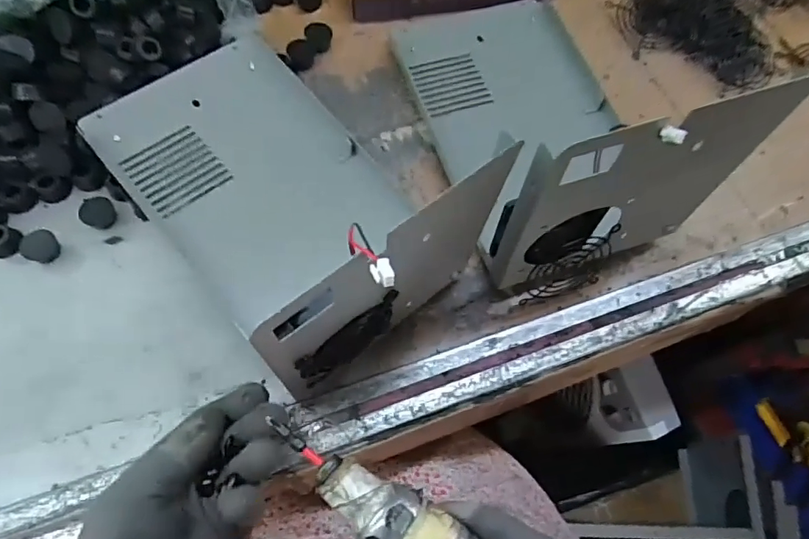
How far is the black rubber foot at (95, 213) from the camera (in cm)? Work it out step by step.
Endpoints: (77, 213), (117, 213)
Actual size ≈ 3.1 cm
Size in the image = 117 - 77 = 40 px
Focal length ≈ 510 px
Distance from the camera = focal length × actual size / size in the image = 510 × 3.1 / 40 = 39.5 cm
